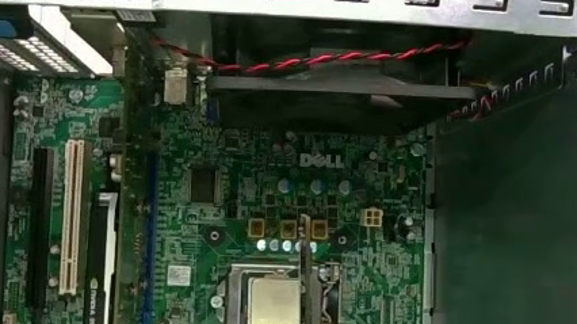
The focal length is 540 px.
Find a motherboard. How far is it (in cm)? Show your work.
Pixel: (159, 221)
Endpoints: (5, 278), (422, 288)
Size in pixels = √((422 - 5)² + (288 - 278)²) = 417 px
Physical size ≈ 24.3 cm
Distance from the camera = focal length · physical size / size in pixels = 540 · 24.3 / 417 = 31.5 cm
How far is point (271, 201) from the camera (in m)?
0.317
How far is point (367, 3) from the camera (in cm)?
16.4
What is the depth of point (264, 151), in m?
0.319
